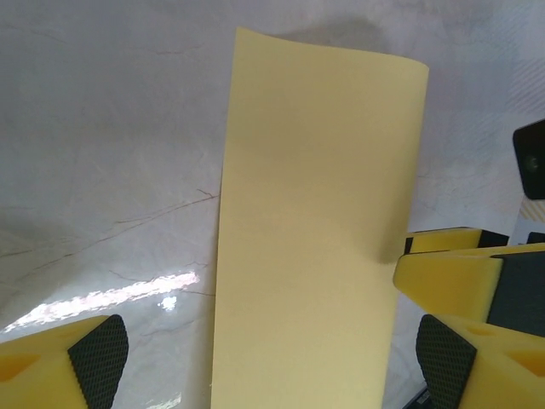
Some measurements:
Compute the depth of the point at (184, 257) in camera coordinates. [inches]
The depth is 5.2 in.

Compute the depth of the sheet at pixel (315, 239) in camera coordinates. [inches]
The depth is 6.3 in.

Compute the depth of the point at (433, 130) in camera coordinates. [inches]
The depth is 9.9 in.

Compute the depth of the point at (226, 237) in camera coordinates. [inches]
The depth is 5.7 in.

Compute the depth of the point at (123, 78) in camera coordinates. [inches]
The depth is 4.0 in.

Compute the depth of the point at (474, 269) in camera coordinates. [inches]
The depth is 4.9 in.

